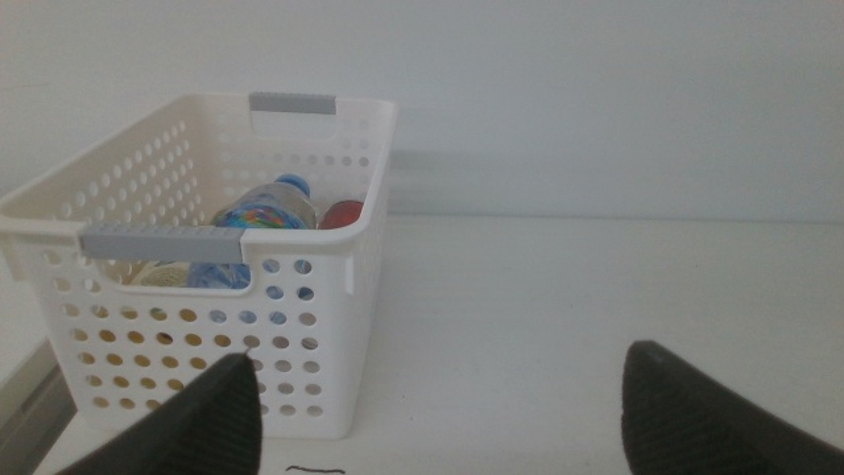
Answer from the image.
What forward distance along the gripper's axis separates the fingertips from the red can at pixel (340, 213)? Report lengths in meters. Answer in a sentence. Along the tool axis, the red can at pixel (340, 213) sits beyond the tool tip by 0.387 m.
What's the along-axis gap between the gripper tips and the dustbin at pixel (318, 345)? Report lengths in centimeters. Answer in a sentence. In the gripper's forward direction, the gap from the tips to the dustbin at pixel (318, 345) measures 17.2 cm.
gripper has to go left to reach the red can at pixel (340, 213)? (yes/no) Yes
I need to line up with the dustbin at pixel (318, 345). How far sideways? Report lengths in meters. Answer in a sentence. The left/right displacement of the dustbin at pixel (318, 345) relative to the tool tip is 0.058 m left.
